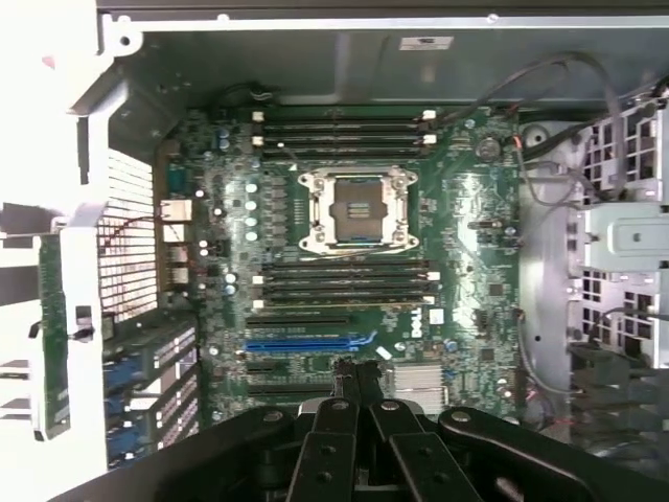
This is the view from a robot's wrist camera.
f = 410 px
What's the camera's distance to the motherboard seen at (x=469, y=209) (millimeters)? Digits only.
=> 362
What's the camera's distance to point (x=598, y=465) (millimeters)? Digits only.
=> 82
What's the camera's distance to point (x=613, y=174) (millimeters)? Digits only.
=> 333
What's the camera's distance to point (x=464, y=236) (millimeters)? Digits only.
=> 362
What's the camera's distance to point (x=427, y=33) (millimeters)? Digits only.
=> 225
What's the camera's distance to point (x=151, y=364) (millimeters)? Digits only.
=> 262
